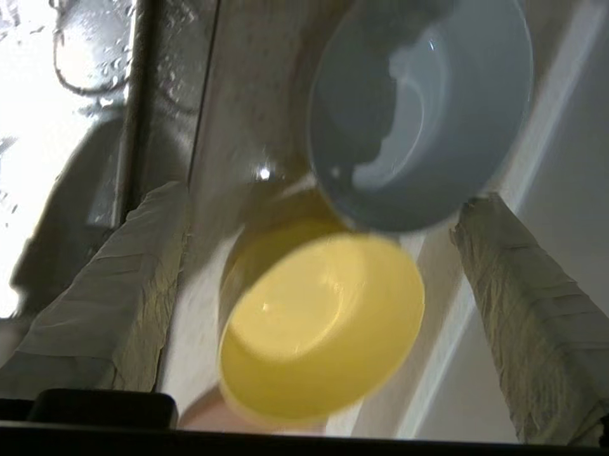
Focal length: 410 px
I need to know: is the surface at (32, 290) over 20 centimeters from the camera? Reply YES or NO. YES
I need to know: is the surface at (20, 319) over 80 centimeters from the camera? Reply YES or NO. NO
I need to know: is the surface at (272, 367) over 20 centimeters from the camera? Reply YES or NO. YES
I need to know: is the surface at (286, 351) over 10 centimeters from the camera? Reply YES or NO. YES
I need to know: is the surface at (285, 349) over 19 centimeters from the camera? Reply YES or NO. YES
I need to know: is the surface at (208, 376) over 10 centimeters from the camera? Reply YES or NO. YES
